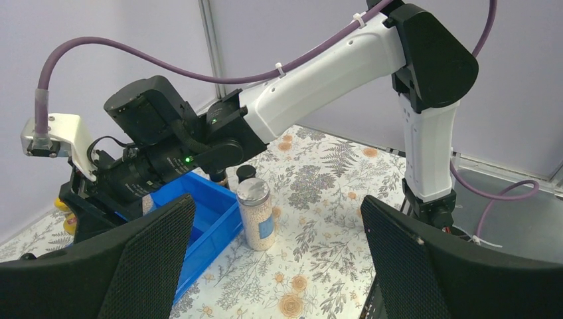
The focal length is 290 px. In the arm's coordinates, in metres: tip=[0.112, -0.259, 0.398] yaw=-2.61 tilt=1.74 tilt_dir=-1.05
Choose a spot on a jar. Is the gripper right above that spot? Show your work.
Jar: pixel (255, 216)
Where the gripper would land: below the picture
Offset right in the picture ~ -0.057 m
Offset up in the picture ~ 0.220 m
Picture right, in the arm's axes = (cos(yaw), sin(yaw)) = (cos(-2.61), sin(-2.61)) = (-0.862, -0.507)
Picture up, in the arm's axes = (-sin(yaw), cos(yaw)) = (0.507, -0.862)
Move = offset right * picture right + offset up * picture up = -0.057 * (-0.862, -0.507) + 0.220 * (0.507, -0.862) = (0.161, -0.161) m
Target = tip + move = (0.112, -0.259) + (0.161, -0.161) = (0.273, -0.420) m
Length of the move = sqrt(0.161**2 + (-0.161)**2) = 0.228 m
Lined up (within 0.02 m)? 0.228 >= 0.02, so no
